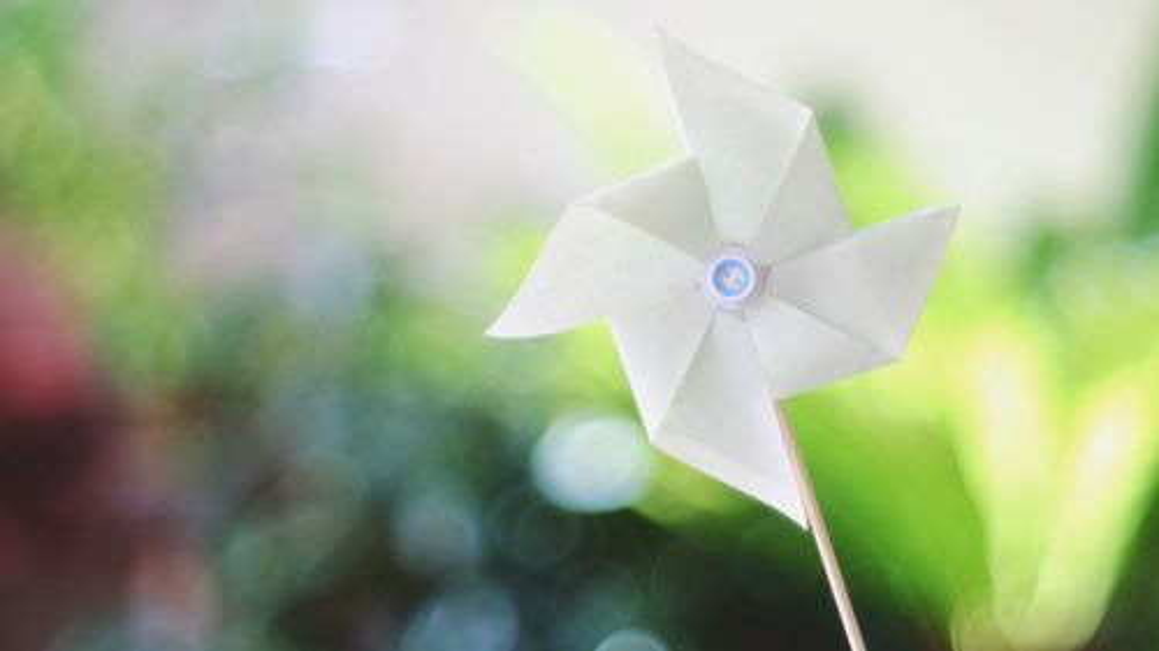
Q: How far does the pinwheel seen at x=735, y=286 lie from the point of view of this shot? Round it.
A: about 52 cm
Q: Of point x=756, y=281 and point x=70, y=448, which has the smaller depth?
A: point x=756, y=281
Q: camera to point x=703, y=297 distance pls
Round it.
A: about 53 cm
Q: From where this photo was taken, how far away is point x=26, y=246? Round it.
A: about 68 cm
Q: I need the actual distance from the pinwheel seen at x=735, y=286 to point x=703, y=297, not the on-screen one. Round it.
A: about 1 cm
